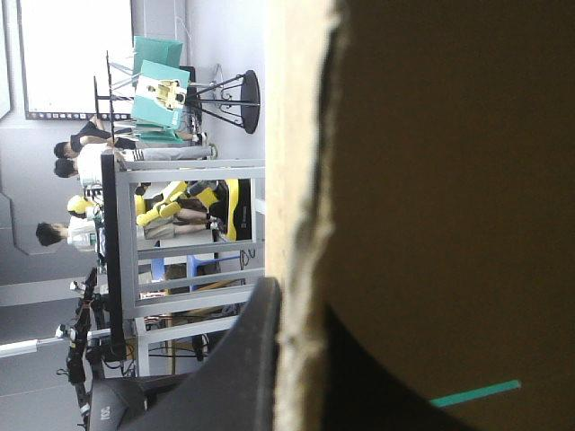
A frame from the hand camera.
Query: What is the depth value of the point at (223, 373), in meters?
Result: The camera is 0.074 m from the point at (223, 373).
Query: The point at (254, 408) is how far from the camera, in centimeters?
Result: I'd estimate 6.3 cm.
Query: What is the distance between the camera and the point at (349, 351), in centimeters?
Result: Depth: 8.0 cm.
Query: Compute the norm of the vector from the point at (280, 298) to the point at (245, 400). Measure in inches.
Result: I'd say 1.6 in.
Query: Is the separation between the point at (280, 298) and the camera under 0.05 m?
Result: no
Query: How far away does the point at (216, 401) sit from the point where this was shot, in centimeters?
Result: 6.5 cm, roughly.
